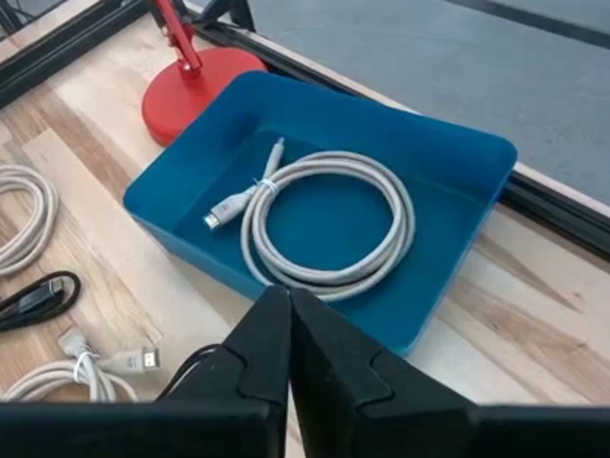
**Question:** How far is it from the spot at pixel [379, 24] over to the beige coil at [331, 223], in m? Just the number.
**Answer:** 1.902

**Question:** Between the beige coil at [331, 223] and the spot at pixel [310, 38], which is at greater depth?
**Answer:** spot at pixel [310, 38]

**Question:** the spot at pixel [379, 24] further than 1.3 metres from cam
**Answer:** yes

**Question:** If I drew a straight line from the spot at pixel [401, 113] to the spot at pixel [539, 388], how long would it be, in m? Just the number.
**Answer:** 0.224

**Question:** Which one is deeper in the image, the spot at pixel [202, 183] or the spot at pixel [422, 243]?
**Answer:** spot at pixel [202, 183]

